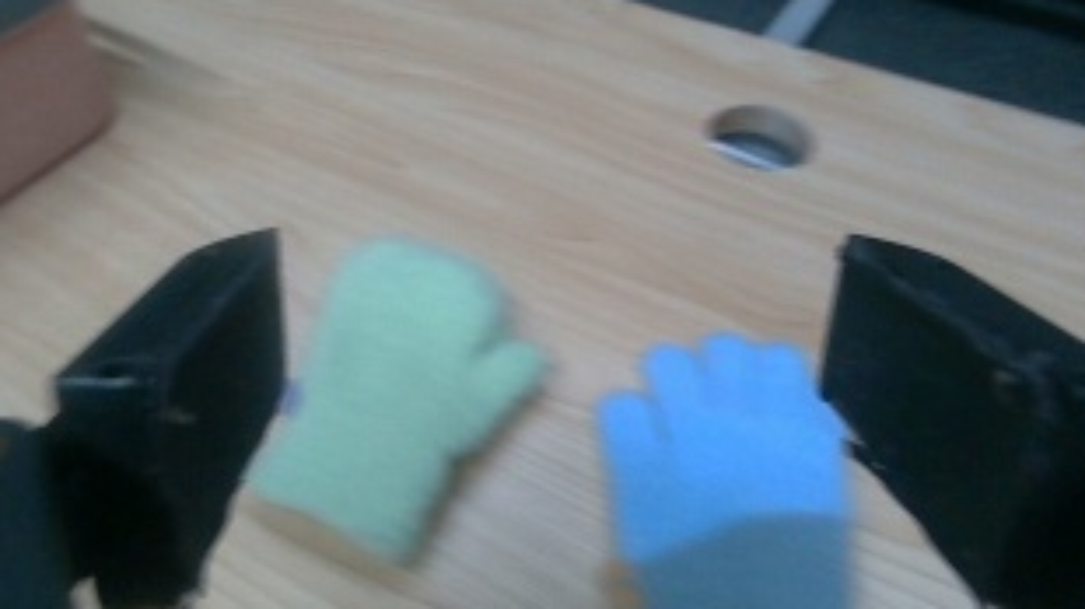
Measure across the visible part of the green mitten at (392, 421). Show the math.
Physical span ≈ 11.0 cm
Endpoints: (327, 554), (472, 263)
Span in the image = √((472 - 327)² + (554 - 263)²) = 325 px
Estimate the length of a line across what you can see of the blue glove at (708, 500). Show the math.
Physical span ≈ 7.3 cm
Endpoints: (610, 500), (848, 500)
Span in the image = 848 - 610 = 238 px
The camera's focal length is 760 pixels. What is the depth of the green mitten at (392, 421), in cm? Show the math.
Distance = focal length · physical span / span in the image = 760 · 11.0 / 325 = 25.7 cm
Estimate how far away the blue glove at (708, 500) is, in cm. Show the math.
Distance = focal length · physical span / span in the image = 760 · 7.3 / 238 = 23.3 cm
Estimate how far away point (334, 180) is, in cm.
35.5
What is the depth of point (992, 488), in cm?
6.8
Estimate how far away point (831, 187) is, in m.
0.345
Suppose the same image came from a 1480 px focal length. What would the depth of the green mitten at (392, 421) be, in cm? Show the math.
Distance = focal length · physical span / span in the image = 1480 · 11.0 / 325 = 50.1 cm
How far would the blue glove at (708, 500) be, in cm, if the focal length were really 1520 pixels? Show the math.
Distance = focal length · physical span / span in the image = 1520 · 7.3 / 238 = 46.6 cm
